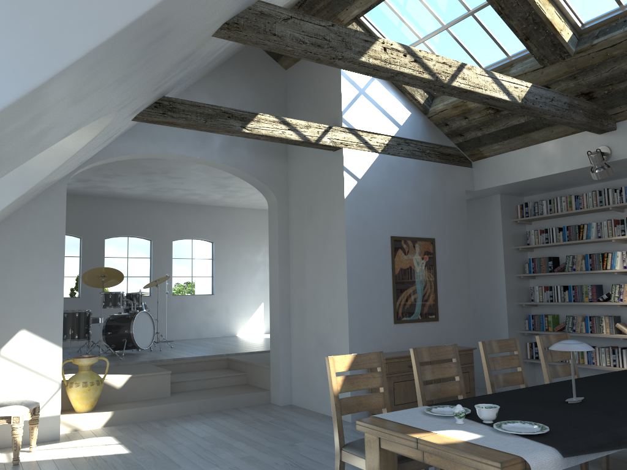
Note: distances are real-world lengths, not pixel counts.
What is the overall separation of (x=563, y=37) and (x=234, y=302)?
8.91m

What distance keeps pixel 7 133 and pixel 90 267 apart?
9398mm

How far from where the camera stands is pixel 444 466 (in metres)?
2.42

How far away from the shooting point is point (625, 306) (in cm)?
659

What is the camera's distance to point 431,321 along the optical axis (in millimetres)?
6754

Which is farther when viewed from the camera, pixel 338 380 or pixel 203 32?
pixel 338 380

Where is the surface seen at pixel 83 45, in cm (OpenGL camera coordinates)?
(-72, 60, -171)

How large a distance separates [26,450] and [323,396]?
312 cm

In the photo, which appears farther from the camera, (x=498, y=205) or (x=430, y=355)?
(x=498, y=205)

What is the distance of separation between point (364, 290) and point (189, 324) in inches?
255

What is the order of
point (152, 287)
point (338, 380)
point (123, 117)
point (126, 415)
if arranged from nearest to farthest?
1. point (338, 380)
2. point (123, 117)
3. point (126, 415)
4. point (152, 287)

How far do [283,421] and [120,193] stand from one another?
639 centimetres

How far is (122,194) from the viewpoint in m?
10.8

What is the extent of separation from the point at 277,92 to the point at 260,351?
4.12 m

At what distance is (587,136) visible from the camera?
20.1ft

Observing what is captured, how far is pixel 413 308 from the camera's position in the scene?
662 cm

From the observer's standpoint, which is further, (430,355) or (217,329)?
(217,329)

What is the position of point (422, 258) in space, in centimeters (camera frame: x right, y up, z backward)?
(137, -29, -679)

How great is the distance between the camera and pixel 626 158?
578cm

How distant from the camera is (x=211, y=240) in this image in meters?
12.2

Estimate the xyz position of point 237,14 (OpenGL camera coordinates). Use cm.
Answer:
(-48, 140, -344)

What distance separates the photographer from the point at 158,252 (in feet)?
37.6

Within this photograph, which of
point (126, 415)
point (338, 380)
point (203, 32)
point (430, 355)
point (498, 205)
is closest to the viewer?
point (203, 32)
